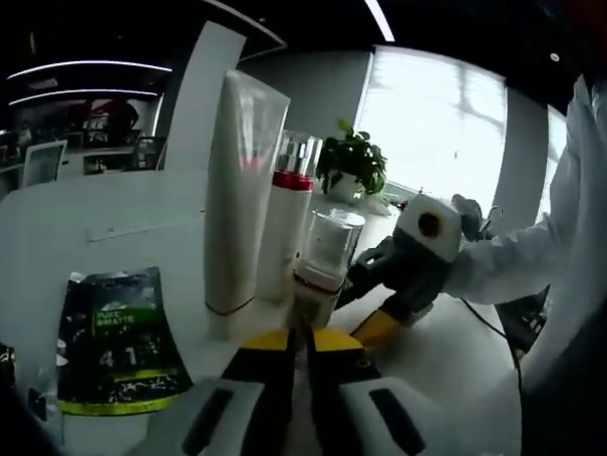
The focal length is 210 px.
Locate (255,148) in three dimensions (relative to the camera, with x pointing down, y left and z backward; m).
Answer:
(-0.046, 0.028, -0.114)

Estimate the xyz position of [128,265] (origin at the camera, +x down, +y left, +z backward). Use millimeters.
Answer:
(43, 205, -182)

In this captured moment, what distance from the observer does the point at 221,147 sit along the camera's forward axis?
0.321 ft

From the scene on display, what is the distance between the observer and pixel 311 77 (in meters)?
2.390

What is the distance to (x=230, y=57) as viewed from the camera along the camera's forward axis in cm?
205.0

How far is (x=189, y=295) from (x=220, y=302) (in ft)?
0.239

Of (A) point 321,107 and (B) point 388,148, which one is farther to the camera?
(A) point 321,107

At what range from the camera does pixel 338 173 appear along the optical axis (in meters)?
0.835

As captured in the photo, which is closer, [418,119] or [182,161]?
[418,119]

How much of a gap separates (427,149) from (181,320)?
2.439 meters

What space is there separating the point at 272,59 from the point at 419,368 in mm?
3909

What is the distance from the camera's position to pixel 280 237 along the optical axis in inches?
7.33

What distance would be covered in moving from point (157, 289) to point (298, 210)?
0.531 feet

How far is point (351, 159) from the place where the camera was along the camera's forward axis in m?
0.835

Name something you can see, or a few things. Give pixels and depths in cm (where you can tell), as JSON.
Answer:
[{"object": "potted plant", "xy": [351, 167], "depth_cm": 83.5}, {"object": "black-and-green sachet", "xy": [118, 337]}, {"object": "red-collared bottle", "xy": [287, 217], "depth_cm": 18.0}, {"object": "white table", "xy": [98, 222]}, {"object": "tube", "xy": [239, 192], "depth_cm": 11.3}, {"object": "pump bottle", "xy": [327, 254], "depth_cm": 11.2}]

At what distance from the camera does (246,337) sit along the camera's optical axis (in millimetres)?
155

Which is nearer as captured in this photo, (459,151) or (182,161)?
(459,151)

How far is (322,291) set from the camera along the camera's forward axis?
0.109 m
